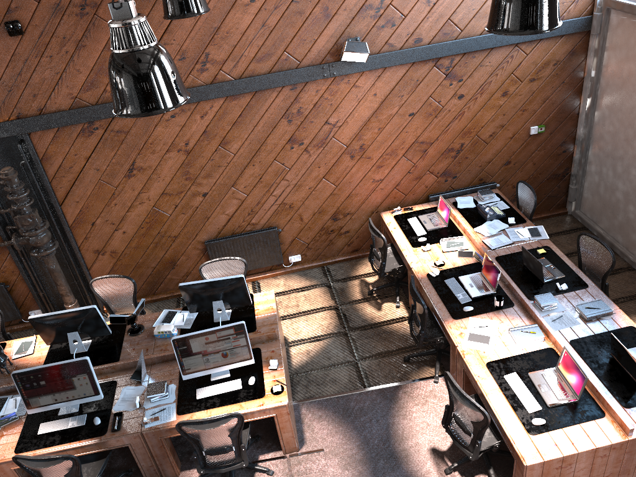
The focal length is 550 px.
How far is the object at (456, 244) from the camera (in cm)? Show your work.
Edges: (440, 245), (468, 242)
True size: about 34.6 cm
Apparent size = sqrt((468 - 440)^2 + (245 - 242)^2) = 28 px
Distance = focal length * true size / apparent size = 550 * 34.6 / 28 = 679.6 cm
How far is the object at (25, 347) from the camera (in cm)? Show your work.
Edges: (12, 347), (34, 347)
True size: about 25.5 cm
Apparent size = 34 - 12 = 22 px
Distance = focal length * true size / apparent size = 550 * 25.5 / 22 = 637.5 cm
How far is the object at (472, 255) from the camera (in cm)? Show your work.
Edges: (458, 251), (483, 258)
True size: about 31.1 cm
Apparent size = sqrt((483 - 458)^2 + (258 - 251)^2) = 26 px
Distance = focal length * true size / apparent size = 550 * 31.1 / 26 = 657.9 cm
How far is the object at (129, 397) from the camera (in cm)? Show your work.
Edges: (112, 410), (144, 386)
True size: about 39.2 cm
Apparent size = sqrt((144 - 112)^2 + (410 - 386)^2) = 40 px
Distance = focal length * true size / apparent size = 550 * 39.2 / 40 = 539.0 cm
